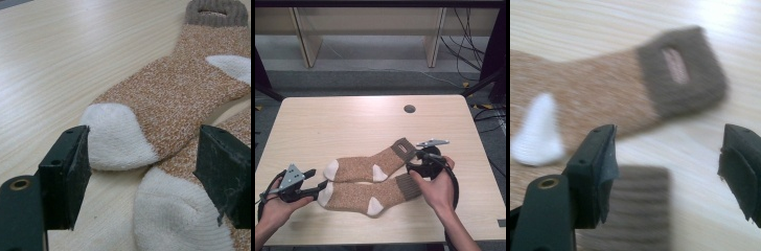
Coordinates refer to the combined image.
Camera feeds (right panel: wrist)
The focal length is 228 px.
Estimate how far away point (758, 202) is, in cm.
7.4
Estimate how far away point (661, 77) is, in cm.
20.8
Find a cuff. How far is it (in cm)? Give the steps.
Location: (681, 71)
Opposite edges: (646, 86), (714, 58)
Apparent span = sqrt((714 - 646)**2 + (86 - 58)**2) = 74 px
Real span ~ 6.8 cm
Depth = focal length * real span / apparent span = 228 * 6.8 / 74 = 21.0 cm
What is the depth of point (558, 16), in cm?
25.0
